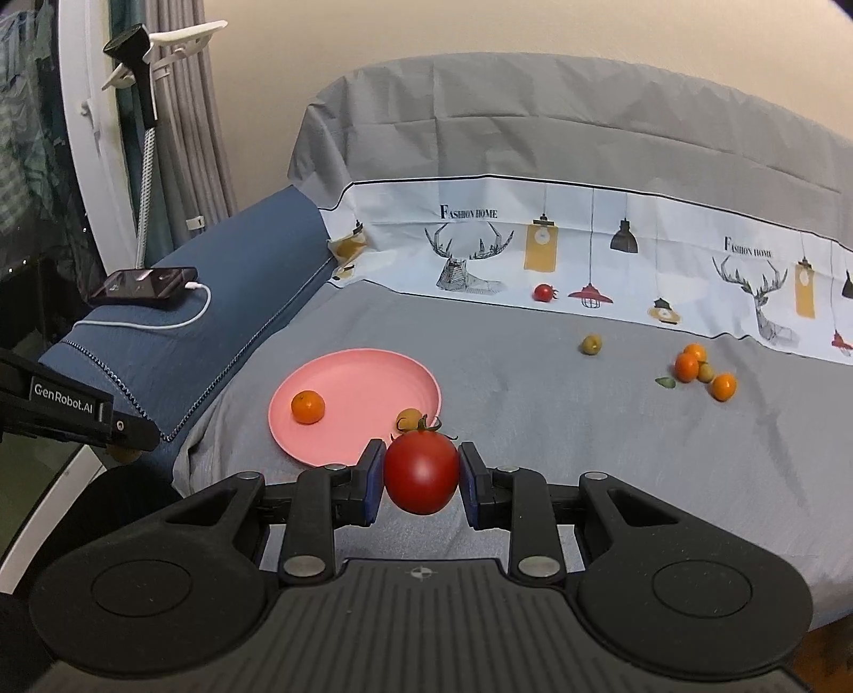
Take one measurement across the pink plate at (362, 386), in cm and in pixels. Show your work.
Actual size ≈ 19.6 cm
Opposite edges: (277, 442), (421, 364)
Apparent size = √((421 − 277)² + (442 − 364)²) = 164 px
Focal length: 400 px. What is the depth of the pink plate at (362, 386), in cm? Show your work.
Depth = focal length × actual size ÷ apparent size = 400 × 19.6 ÷ 164 = 47.8 cm
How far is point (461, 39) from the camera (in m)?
0.674
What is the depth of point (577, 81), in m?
0.594
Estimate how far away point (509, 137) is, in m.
0.664
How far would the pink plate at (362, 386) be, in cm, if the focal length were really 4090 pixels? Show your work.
Depth = focal length × actual size ÷ apparent size = 4090 × 19.6 ÷ 164 = 488.8 cm
